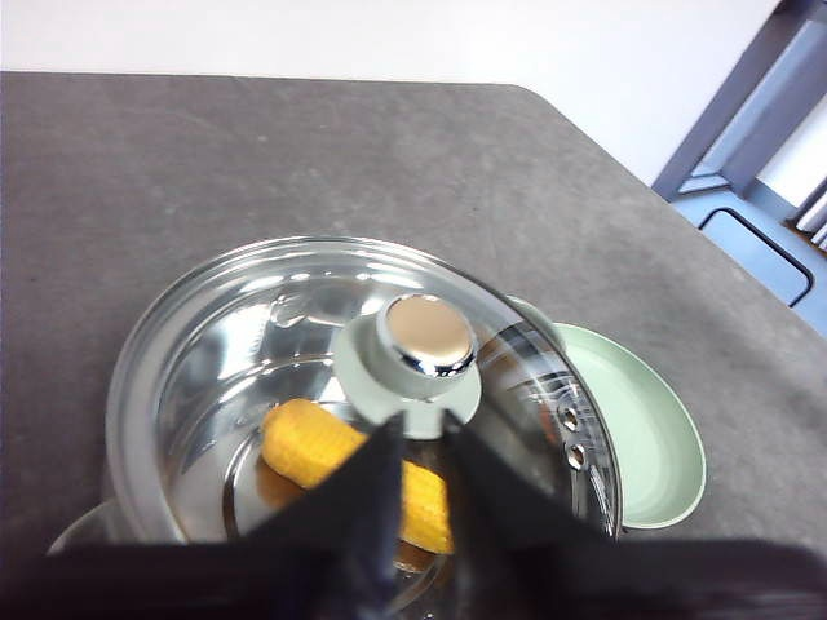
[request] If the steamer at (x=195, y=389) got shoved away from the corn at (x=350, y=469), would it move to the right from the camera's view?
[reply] No
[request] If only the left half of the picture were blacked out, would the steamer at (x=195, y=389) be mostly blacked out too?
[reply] Yes
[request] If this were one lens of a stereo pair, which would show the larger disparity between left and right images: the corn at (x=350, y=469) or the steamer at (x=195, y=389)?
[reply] The corn
